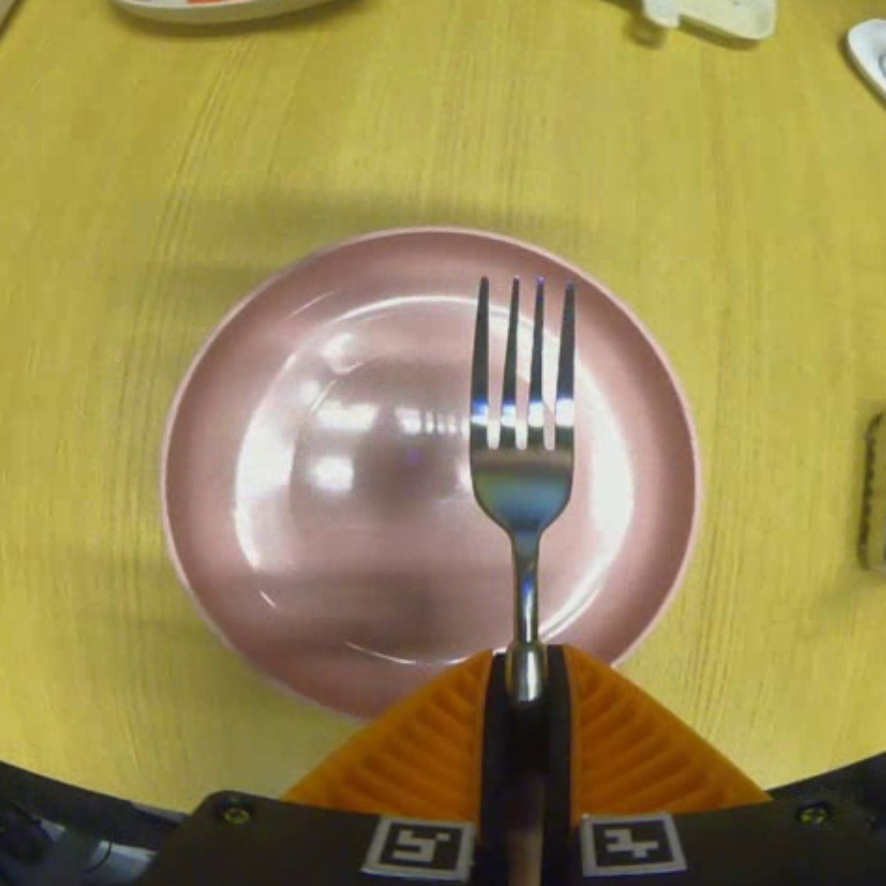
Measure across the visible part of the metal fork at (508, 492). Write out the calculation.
Real span: about 2.2 cm
Endpoints: (474, 492), (570, 492)
Span in pixels = 570 - 474 = 96 px
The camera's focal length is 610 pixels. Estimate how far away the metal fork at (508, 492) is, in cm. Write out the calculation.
Distance = focal length * real span / span in pixels = 610 * 2.2 / 96 = 14.0 cm
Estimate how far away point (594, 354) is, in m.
0.244
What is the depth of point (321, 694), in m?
0.189
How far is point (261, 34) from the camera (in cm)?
23.3
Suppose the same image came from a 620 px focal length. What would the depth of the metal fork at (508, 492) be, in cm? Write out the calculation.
Distance = focal length * real span / span in pixels = 620 * 2.2 / 96 = 14.2 cm
